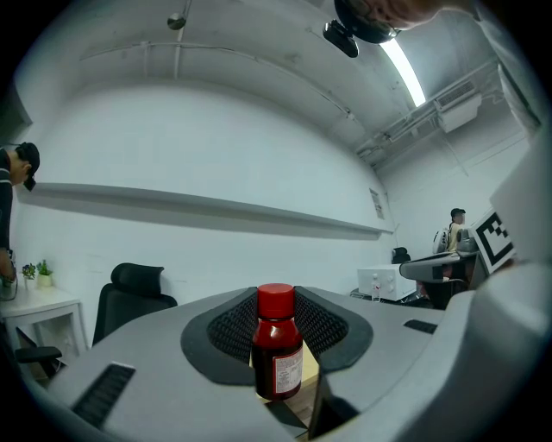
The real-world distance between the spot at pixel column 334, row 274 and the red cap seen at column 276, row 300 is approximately 53 in.
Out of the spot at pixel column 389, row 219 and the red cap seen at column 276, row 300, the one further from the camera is the spot at pixel column 389, row 219.
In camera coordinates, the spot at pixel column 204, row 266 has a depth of 29 in.
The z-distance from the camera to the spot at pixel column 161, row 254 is 25 in.
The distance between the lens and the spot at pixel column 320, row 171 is 54 in.
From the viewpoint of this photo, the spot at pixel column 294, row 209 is 40 in away.
